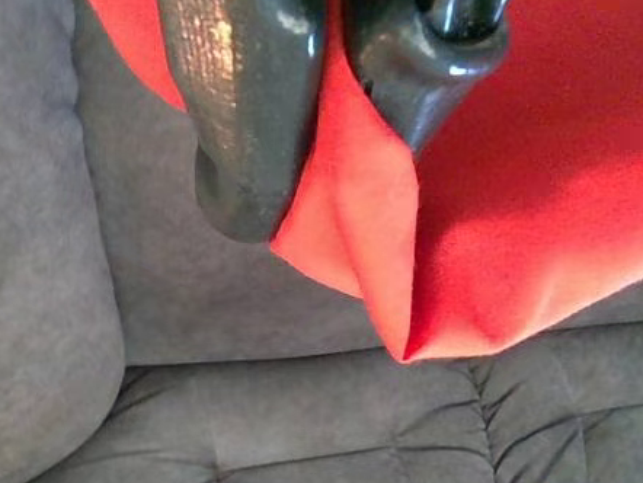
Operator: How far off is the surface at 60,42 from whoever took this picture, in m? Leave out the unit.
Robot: 0.356
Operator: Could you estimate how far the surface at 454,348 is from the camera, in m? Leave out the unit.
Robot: 0.075
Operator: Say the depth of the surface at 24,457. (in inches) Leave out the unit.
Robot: 22.2
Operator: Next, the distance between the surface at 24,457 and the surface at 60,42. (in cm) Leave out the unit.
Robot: 42.4
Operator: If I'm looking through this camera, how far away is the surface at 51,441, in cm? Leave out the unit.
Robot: 58.1
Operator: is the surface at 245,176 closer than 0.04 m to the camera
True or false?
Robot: false
